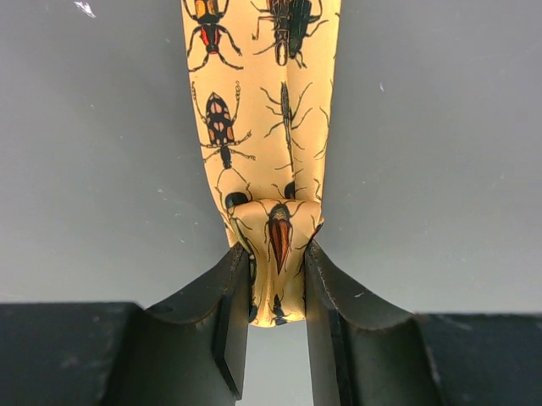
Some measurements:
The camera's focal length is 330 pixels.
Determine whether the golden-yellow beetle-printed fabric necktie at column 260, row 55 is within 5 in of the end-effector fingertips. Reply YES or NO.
YES
